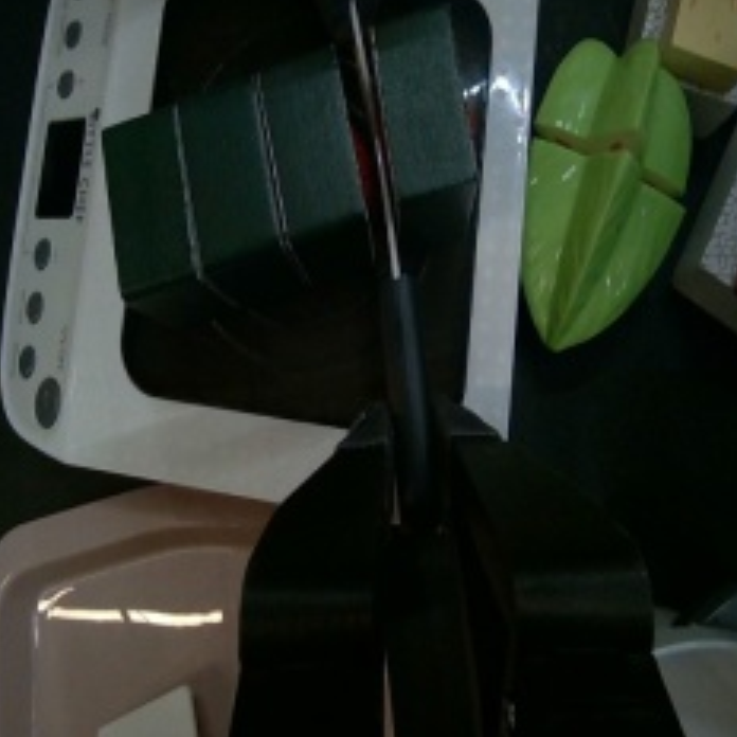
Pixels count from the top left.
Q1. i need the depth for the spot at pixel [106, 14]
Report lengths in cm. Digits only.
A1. 16.6

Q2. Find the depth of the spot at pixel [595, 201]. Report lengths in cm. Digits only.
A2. 16.0

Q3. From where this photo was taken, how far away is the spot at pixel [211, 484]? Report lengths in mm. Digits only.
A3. 155

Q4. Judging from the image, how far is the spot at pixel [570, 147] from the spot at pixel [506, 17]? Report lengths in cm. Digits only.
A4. 3.9

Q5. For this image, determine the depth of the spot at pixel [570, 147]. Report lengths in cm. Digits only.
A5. 17.0

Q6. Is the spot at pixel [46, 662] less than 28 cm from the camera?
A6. yes

